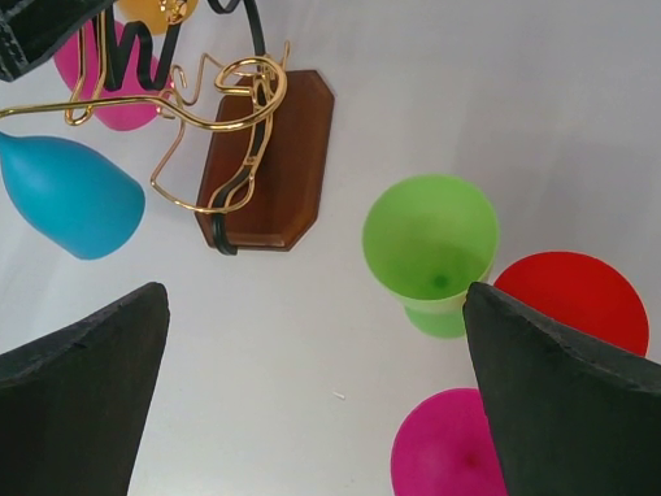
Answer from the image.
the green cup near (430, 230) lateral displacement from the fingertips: Right 0.082 metres
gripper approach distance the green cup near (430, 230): 0.151 metres
